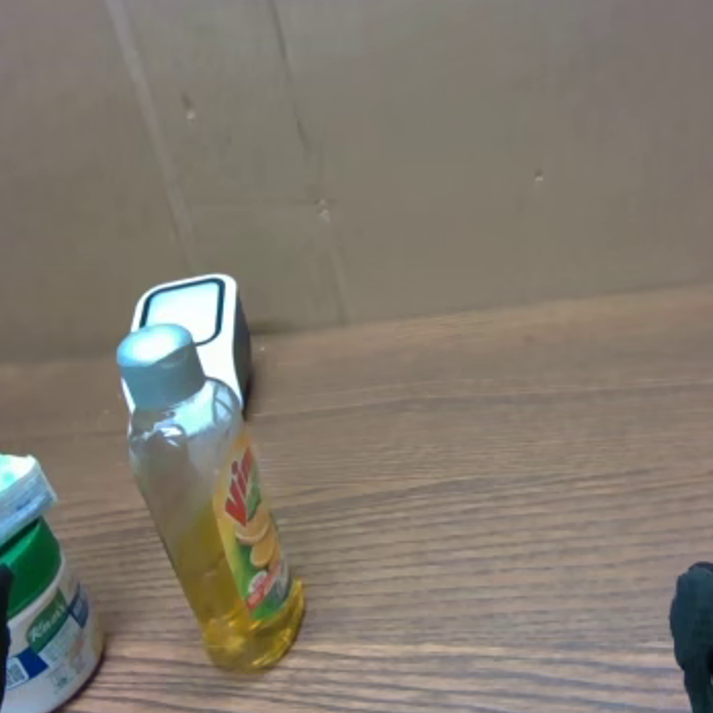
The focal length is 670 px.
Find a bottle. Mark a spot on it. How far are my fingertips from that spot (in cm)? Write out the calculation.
Where the fingertips would meet: at (355, 596), depth ≈ 9.5 cm
Bottle: at (191, 453), depth ≈ 26.2 cm
Ahead = object depth − fingertip depth = 26.2 − 9.5 = 16.7 cm
Right of the fingertips ≈ -6.5 cm
Down from the fingertips ≈ 0.5 cm
Total distance = √(ahead² + right² + down²) = √(16.7² + (-6.5)² + 0.5²) = 17.9 cm
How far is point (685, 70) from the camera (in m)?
0.503
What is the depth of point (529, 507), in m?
0.372
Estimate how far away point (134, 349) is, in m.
0.260
